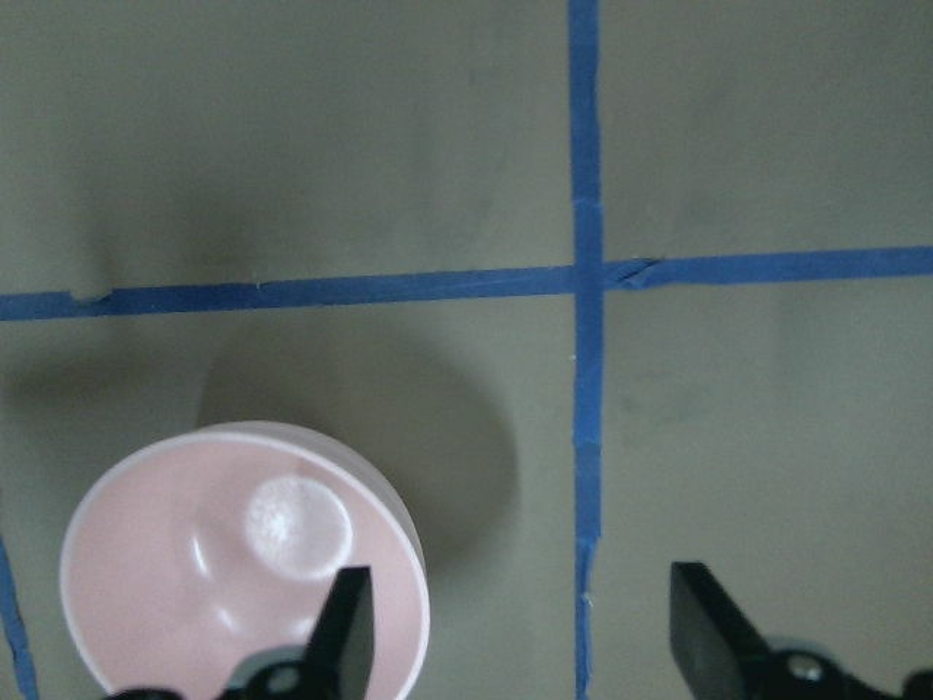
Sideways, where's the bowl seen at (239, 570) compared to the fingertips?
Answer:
10.2 cm to the left, more or less.
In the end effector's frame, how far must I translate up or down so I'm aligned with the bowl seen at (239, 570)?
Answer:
It's 3.7 cm down in the gripper's frame.
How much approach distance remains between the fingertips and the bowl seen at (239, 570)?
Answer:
9.7 cm ahead.
